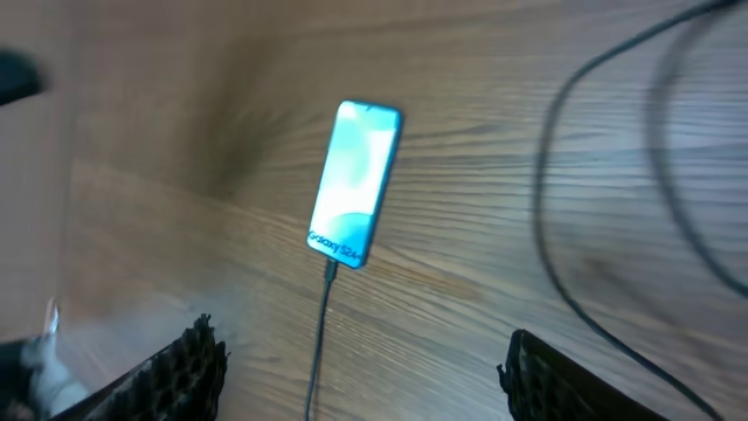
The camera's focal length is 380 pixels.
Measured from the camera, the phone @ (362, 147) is 37.0cm away.
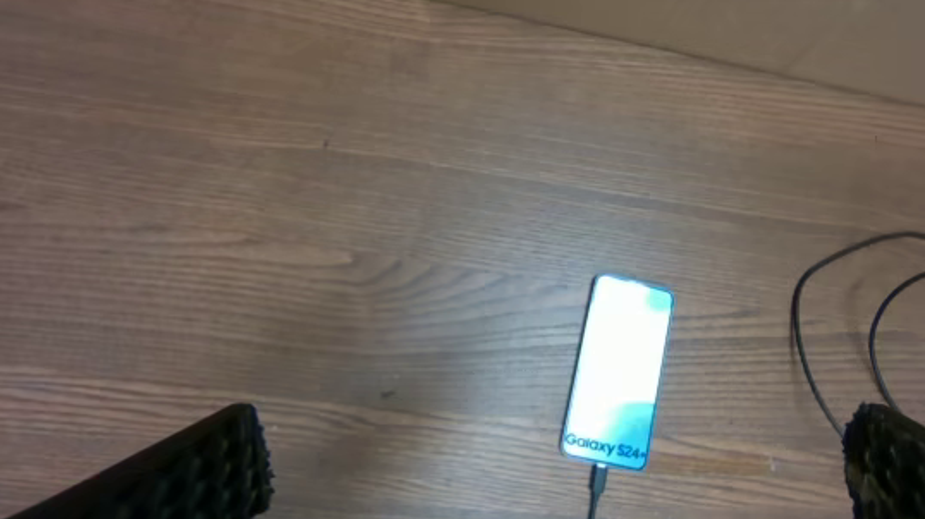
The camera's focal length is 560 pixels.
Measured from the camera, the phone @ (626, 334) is 49.3cm away.
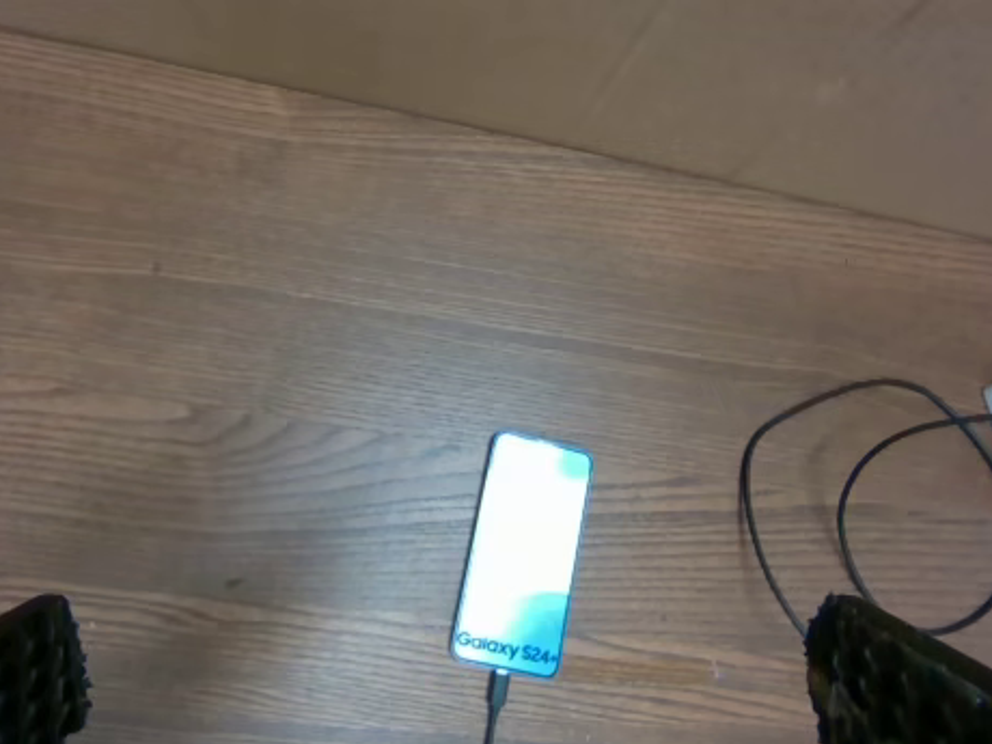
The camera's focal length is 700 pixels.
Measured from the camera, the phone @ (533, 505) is 49.4cm away.
